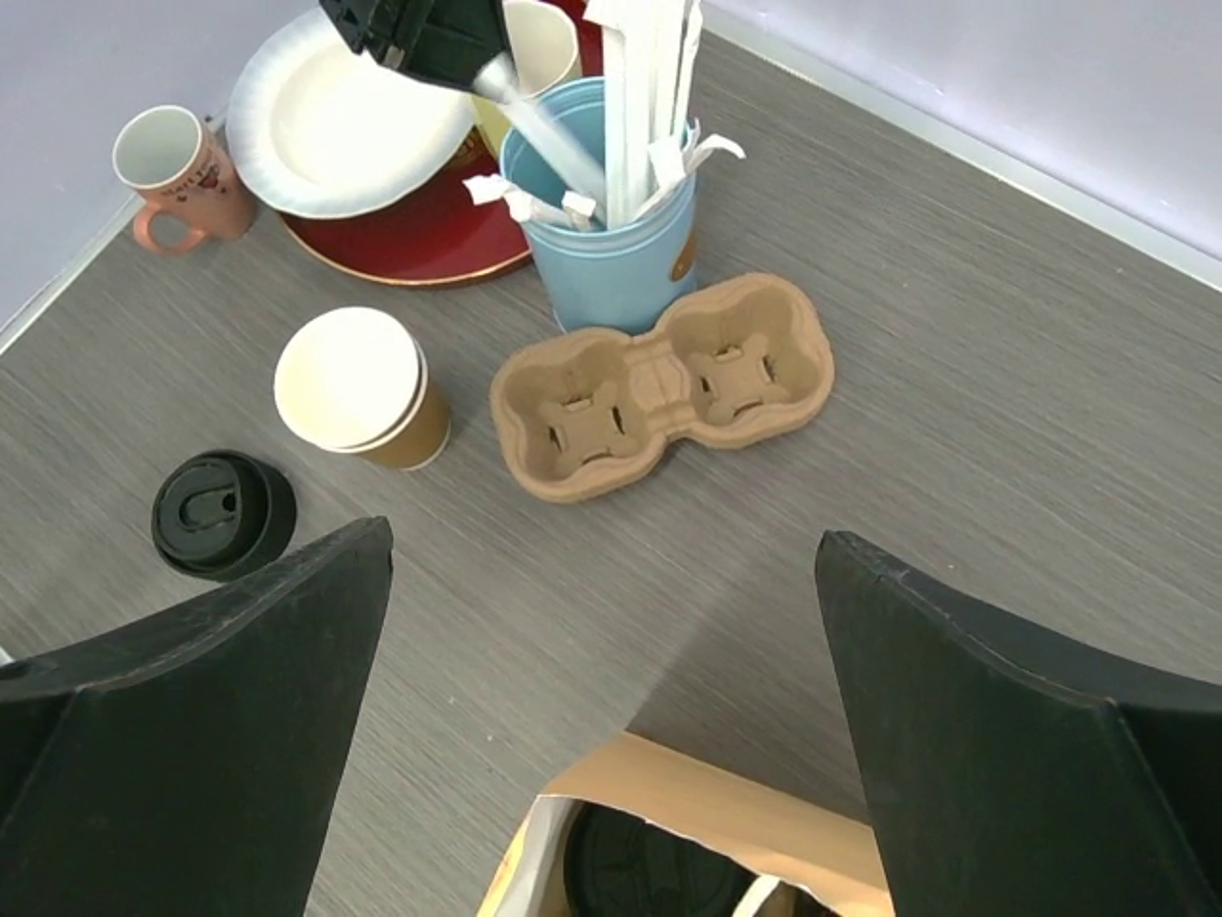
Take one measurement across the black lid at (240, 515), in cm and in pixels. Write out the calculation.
Physical span ≈ 9.0 cm
Edge pixels: (153, 515), (294, 515)
Span in pixels = 294 - 153 = 141 px
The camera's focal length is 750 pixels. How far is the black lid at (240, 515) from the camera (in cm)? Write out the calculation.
Depth = focal length * physical span / span in pixels = 750 * 9.0 / 141 = 47.9 cm
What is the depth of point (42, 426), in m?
0.574
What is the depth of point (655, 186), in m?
0.359
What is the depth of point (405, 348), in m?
0.441
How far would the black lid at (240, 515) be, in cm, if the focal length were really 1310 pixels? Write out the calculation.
Depth = focal length * physical span / span in pixels = 1310 * 9.0 / 141 = 83.6 cm
